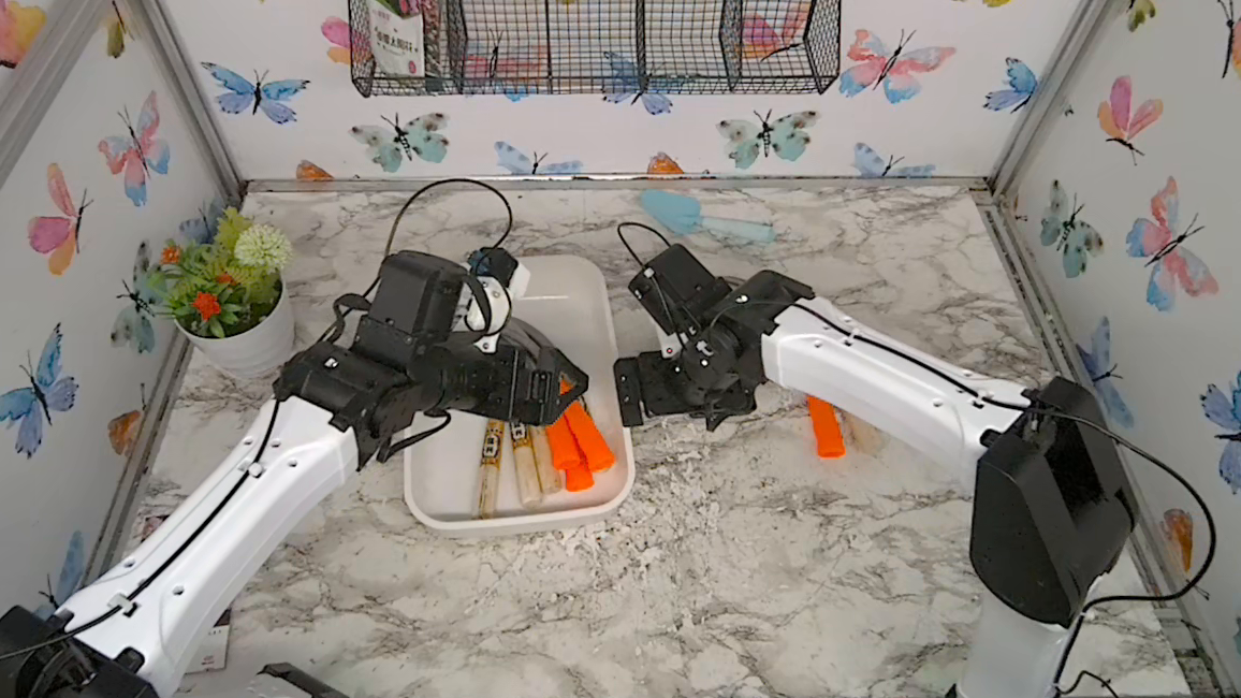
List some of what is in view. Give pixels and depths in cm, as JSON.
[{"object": "potted artificial flower plant", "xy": [228, 300], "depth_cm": 91.6}]
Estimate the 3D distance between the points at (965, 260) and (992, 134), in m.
0.196
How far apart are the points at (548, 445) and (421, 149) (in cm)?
53.4
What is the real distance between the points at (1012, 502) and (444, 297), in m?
0.400
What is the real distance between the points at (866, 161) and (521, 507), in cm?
75.8
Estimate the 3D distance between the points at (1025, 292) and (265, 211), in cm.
110.2
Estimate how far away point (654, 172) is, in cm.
127.4
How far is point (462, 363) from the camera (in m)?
0.668
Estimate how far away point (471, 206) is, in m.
1.214
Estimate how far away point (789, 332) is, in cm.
60.0
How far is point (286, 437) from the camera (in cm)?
51.6
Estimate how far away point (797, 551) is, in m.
0.886
